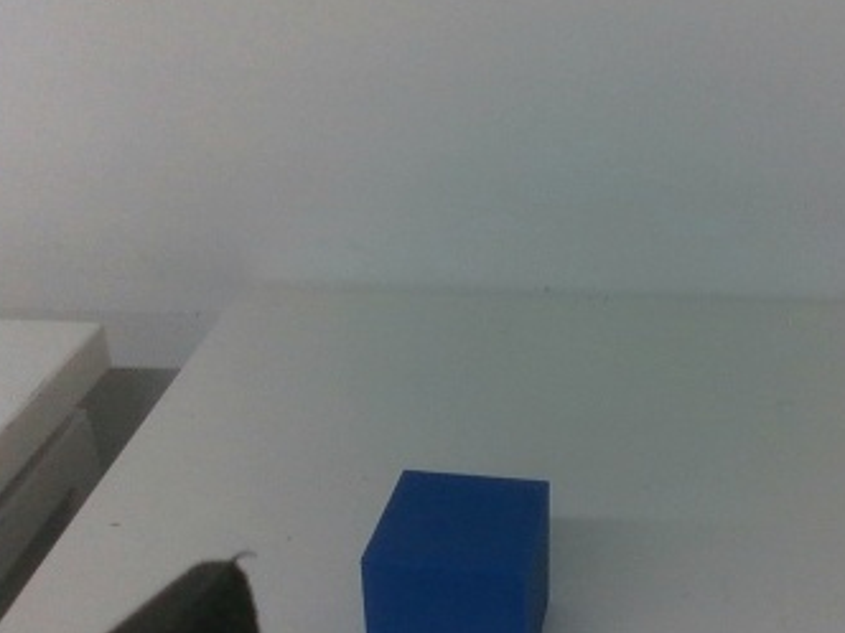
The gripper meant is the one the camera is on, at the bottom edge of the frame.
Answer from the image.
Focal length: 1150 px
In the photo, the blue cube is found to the left of the gripper.
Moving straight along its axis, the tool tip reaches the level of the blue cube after 19.2 centimeters.
